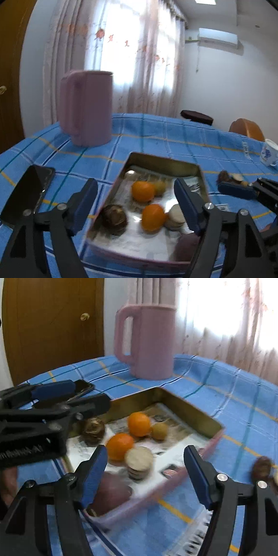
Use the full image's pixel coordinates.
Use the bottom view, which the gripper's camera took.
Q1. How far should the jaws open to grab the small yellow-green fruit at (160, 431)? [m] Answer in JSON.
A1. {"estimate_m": 0.03}

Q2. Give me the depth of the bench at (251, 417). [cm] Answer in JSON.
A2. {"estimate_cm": 28}

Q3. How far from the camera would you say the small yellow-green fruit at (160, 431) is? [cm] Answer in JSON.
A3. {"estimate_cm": 21}

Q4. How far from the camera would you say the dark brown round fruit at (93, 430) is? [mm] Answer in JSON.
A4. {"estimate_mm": 199}

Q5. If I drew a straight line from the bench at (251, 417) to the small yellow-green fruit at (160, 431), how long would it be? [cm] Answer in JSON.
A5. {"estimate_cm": 23}

